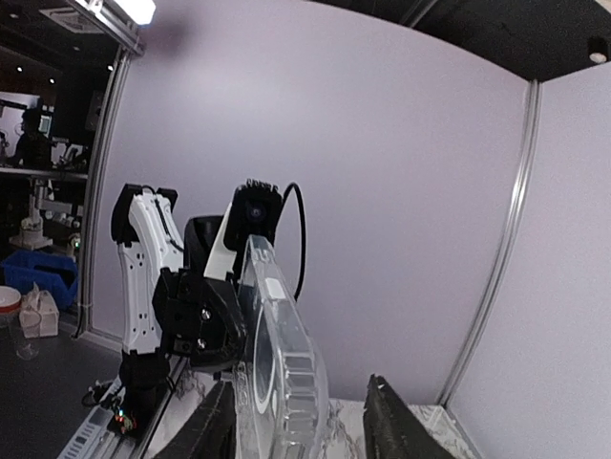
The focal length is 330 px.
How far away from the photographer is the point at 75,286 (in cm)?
82.5

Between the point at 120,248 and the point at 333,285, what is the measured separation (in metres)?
0.47

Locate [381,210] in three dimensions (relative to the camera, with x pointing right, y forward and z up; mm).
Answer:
(193, 742, 37)

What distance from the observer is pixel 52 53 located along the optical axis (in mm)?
2260

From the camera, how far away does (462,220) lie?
29.92 inches

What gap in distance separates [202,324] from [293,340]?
14.4 cm

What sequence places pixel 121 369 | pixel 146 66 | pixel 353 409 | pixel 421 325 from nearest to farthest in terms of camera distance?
1. pixel 121 369
2. pixel 146 66
3. pixel 353 409
4. pixel 421 325

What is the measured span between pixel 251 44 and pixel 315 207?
0.41 meters

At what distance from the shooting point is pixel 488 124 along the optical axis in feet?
2.40

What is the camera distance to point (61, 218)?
1052 mm

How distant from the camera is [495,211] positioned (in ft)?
2.51

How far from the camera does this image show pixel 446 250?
76.7 centimetres

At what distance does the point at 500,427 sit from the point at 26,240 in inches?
65.53

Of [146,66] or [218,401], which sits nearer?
[218,401]

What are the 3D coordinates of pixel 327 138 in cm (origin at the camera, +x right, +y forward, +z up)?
(6.7, 71.3, 19.7)

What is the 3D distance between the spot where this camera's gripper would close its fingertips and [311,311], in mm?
686

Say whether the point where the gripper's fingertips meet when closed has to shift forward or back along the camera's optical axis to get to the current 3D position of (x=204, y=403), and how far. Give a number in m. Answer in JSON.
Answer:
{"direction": "back", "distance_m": 0.017}

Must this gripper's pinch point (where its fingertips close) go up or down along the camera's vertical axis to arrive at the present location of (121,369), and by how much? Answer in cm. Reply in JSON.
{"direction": "down", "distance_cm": 20.5}

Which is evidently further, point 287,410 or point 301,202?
point 301,202

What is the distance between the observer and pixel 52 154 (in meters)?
0.72

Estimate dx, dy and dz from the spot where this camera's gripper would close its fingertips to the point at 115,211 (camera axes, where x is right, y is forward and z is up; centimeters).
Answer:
(-31.3, 41.0, 7.8)

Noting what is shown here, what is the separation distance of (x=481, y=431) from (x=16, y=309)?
3.856ft

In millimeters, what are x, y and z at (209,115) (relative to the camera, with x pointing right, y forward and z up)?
(-197, 689, 249)

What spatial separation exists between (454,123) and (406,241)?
0.32m

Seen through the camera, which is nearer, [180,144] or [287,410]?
[287,410]

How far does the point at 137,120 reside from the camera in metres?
0.68

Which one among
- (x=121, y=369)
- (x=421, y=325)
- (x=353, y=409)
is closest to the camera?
(x=121, y=369)
